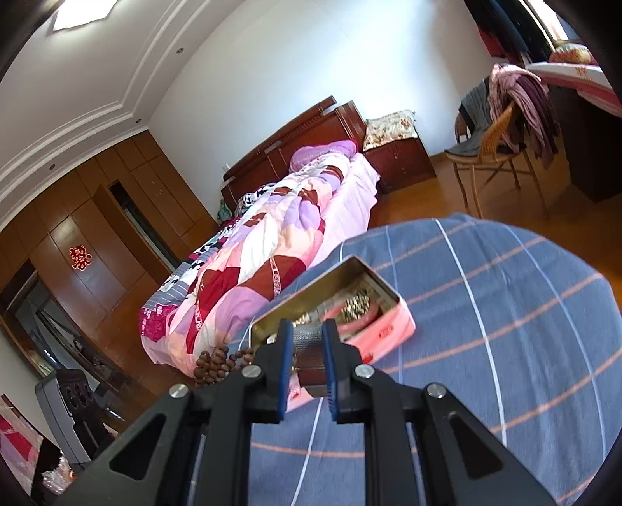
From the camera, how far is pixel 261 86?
207.3 centimetres

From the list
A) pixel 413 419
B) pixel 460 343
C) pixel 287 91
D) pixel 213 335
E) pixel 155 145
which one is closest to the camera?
pixel 413 419

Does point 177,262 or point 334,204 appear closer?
point 334,204

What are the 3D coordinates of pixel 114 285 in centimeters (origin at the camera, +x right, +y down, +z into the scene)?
(-234.0, 24.9, 224.4)

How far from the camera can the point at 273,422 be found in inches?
2.59

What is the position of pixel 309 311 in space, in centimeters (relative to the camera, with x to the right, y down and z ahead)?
(0.9, 7.4, 37.7)

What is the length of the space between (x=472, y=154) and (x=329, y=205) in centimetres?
80.4

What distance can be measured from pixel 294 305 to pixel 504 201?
4.772 feet

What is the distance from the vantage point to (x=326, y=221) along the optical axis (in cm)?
112.3

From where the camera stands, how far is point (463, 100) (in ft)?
2.909

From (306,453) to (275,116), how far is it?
281.5 centimetres

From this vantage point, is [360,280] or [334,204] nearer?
[360,280]

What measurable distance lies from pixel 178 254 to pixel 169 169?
4.693 ft

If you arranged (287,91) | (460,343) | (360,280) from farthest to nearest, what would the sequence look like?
(287,91), (360,280), (460,343)

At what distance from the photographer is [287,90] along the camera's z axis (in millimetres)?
2031

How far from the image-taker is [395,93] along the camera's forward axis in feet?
5.547

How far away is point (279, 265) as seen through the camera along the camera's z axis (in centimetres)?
78.6

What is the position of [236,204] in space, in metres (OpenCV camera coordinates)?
(-0.884, -0.805, 2.971)

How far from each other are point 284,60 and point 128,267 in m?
3.042

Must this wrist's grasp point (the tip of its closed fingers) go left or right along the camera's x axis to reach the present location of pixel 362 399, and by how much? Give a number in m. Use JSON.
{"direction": "right", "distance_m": 0.018}

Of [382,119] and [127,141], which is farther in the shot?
[127,141]

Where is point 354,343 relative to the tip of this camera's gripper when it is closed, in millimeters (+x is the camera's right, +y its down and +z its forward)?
(48, 40, 94)

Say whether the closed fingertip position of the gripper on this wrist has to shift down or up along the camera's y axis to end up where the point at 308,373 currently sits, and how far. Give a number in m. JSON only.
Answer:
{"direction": "down", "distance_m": 0.022}

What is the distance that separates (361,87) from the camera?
5.821 ft

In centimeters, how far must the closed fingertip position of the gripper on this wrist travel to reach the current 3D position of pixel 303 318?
24.6

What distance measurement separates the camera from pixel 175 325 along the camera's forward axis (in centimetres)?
99.9

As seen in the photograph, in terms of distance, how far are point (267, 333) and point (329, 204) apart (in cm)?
100.7
